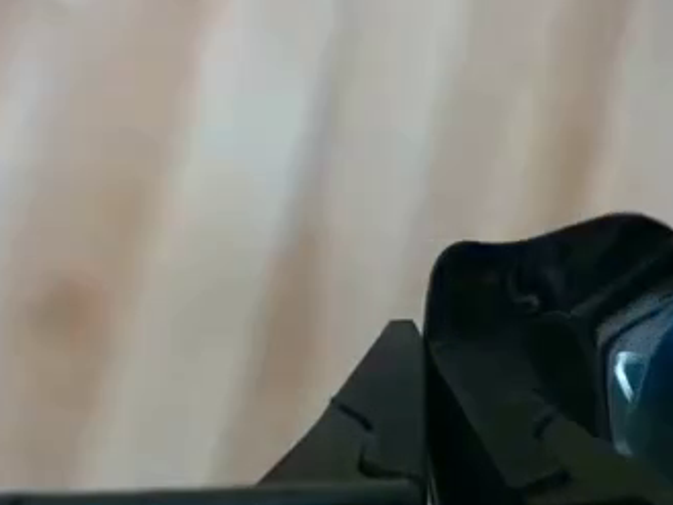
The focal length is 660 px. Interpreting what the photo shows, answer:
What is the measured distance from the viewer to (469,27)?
0.258m

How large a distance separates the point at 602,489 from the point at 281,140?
195 mm

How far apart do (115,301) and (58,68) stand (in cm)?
7.8

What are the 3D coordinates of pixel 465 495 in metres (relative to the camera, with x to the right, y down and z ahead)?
(0.016, 0.029, 0.079)

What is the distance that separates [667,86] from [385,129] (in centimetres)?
13.8

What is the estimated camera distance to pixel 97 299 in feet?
0.733

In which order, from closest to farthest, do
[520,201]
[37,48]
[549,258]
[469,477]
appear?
[469,477]
[549,258]
[37,48]
[520,201]

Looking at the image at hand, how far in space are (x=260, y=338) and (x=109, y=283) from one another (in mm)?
55

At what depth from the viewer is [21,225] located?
21.5 cm

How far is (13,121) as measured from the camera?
213 millimetres

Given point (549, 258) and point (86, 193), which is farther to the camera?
point (86, 193)

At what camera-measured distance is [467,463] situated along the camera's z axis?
77 millimetres

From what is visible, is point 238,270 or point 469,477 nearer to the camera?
point 469,477

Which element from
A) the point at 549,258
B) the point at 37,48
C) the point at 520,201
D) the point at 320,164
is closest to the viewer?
the point at 549,258

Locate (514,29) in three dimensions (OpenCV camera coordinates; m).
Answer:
(0.072, -0.091, 0.264)

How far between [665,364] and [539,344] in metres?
0.030

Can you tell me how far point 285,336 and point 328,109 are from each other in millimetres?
84

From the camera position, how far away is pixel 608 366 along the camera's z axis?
0.126m

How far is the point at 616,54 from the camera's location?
27.9cm

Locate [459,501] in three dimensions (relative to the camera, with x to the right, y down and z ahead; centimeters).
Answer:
(1.5, 3.1, 8.3)

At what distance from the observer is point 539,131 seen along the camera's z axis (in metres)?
0.270

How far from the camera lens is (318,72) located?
9.49 inches

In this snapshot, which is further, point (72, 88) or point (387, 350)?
point (72, 88)
